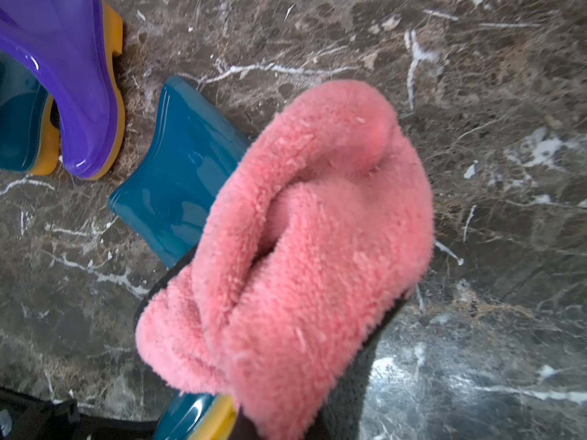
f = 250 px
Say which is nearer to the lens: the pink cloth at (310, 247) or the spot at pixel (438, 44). The pink cloth at (310, 247) sits closer.
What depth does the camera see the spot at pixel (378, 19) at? Around 23.9 centimeters.
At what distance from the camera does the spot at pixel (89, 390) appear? 30.7 centimeters or so.
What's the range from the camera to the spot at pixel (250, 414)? That's 6.3 centimeters.
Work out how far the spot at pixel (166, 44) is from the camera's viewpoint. It's roughly 32.2 centimeters from the lens.
